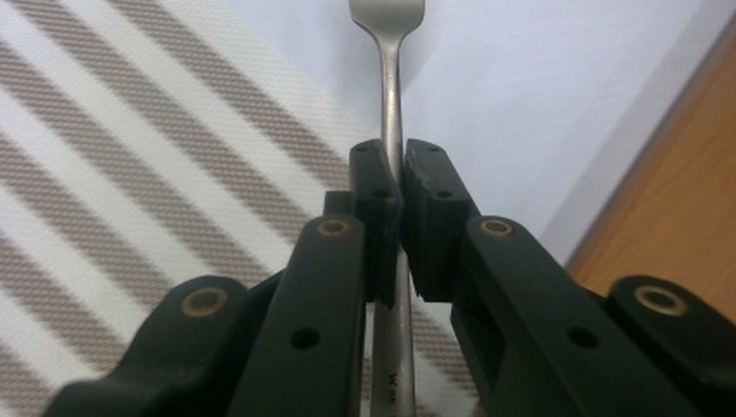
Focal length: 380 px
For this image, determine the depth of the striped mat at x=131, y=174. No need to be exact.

The striped mat at x=131, y=174 sits about 13 centimetres away.

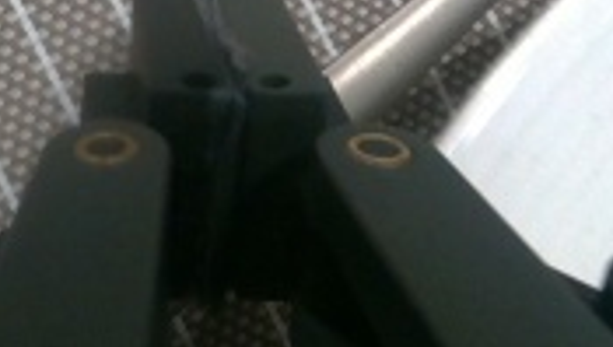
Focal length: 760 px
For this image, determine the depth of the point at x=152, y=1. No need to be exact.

The point at x=152, y=1 sits about 9 centimetres away.

